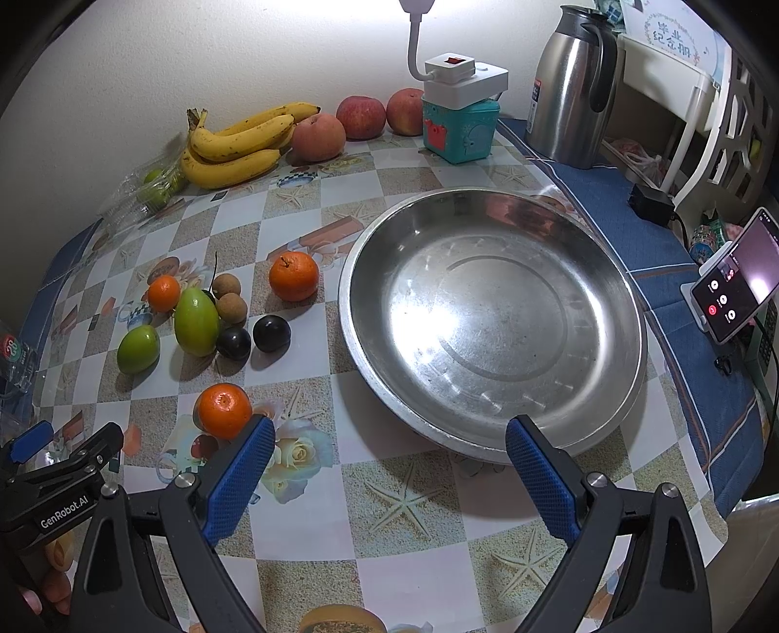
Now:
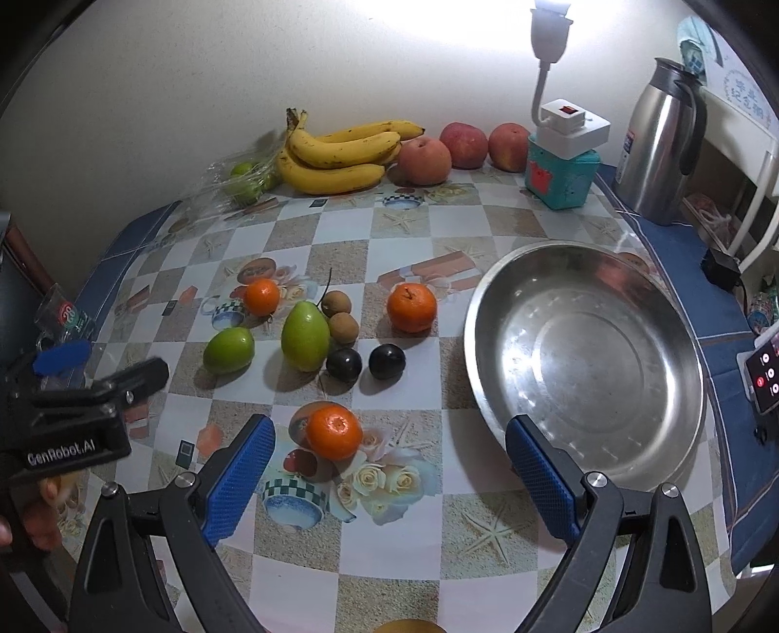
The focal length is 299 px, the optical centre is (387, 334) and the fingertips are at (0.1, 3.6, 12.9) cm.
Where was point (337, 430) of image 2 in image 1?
[223, 407]
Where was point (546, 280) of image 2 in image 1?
[435, 229]
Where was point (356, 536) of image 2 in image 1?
[263, 518]
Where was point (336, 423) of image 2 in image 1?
[222, 400]
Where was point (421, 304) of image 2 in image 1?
[298, 270]
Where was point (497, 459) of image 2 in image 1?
[393, 420]
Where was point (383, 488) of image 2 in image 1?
[280, 463]
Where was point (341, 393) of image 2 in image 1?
[234, 372]
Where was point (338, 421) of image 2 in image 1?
[223, 398]
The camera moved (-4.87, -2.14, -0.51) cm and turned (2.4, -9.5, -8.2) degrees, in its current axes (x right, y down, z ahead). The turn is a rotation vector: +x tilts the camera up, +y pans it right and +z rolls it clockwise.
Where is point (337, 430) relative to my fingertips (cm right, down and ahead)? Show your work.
Same point in image 1: (223, 407)
Lens distortion: too large to triangulate
Estimated depth ≈ 18.0 cm
Right of the camera ≈ -3.2 cm
Down from the camera ≈ 6.0 cm
From the fingertips = (right, down, depth) - fingertips = (-3.2, 6.0, 18.0) - (0.1, 3.6, 12.9) = (-3.3, 2.4, 5.1) cm
Would the fingertips close on that exact spot? no
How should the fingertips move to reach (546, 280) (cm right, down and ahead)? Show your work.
Same point in image 1: (435, 229)
Lens distortion: too large to triangulate
Estimated depth ≈ 25.0 cm
Right of the camera ≈ 14.9 cm
Down from the camera ≈ -5.1 cm
From the fingertips = (right, down, depth) - fingertips = (14.9, -5.1, 25.0) - (0.1, 3.6, 12.9) = (14.8, -8.7, 12.1) cm
Would the fingertips close on that exact spot? no
